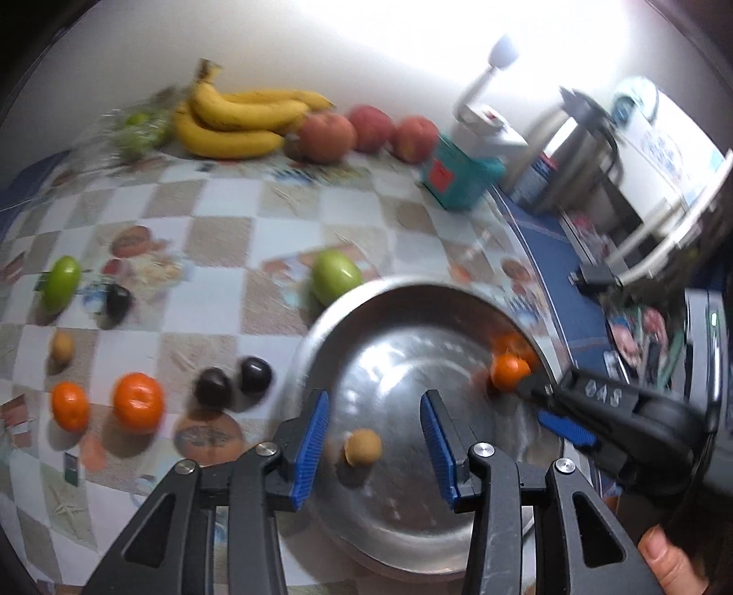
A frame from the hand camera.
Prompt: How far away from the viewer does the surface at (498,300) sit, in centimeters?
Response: 29.4 cm.

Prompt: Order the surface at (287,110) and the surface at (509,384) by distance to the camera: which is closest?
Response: The surface at (509,384).

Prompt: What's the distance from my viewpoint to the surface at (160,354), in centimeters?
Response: 16.7 cm.

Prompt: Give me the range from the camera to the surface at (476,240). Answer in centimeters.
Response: 33.6 cm.

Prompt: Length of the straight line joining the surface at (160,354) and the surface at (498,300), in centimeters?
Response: 33.1 cm.

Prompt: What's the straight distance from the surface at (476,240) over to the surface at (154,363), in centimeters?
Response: 37.1 cm.

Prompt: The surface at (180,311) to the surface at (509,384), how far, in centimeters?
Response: 27.9 cm.

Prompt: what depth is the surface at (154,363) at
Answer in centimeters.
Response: 16.3 cm.

